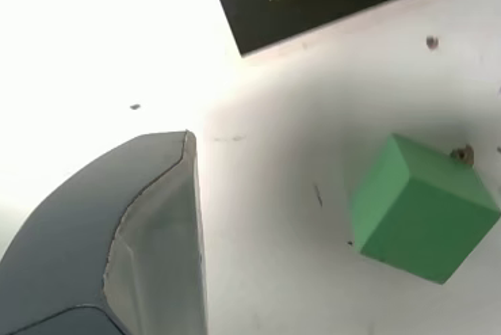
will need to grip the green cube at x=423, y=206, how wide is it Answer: 5.3cm
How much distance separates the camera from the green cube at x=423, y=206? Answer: 20.2cm
